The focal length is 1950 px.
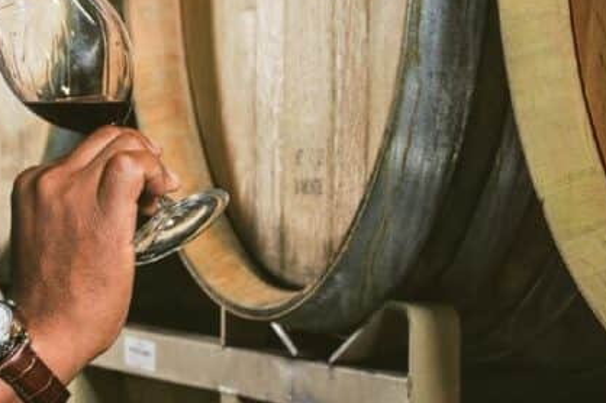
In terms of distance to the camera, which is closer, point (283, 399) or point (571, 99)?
point (571, 99)

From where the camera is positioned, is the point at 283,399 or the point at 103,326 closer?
the point at 103,326

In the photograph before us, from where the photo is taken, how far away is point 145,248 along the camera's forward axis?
86.5 inches

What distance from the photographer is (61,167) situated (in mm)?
2016

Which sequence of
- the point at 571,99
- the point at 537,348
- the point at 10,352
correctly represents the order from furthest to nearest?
the point at 537,348 → the point at 571,99 → the point at 10,352

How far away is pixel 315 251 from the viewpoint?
108 inches

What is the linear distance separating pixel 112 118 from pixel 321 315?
459 millimetres

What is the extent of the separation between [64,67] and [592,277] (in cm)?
65

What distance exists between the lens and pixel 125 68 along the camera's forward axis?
2.28 meters

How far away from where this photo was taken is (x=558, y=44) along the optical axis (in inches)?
88.8

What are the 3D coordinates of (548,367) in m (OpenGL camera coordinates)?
(0.37, -0.25, -2.94)

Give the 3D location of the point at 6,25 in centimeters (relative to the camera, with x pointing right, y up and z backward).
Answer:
(-34, 20, -225)

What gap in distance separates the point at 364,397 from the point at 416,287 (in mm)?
161

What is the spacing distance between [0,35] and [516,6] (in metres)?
0.60

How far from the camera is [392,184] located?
94.0 inches

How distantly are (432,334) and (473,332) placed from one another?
0.82 feet

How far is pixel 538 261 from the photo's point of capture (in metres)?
2.59

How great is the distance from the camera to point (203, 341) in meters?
2.99

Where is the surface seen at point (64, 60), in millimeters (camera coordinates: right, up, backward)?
(-278, 164, -2262)

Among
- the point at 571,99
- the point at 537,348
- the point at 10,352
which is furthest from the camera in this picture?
the point at 537,348

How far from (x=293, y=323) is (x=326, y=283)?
17cm

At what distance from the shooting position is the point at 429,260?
8.32 ft
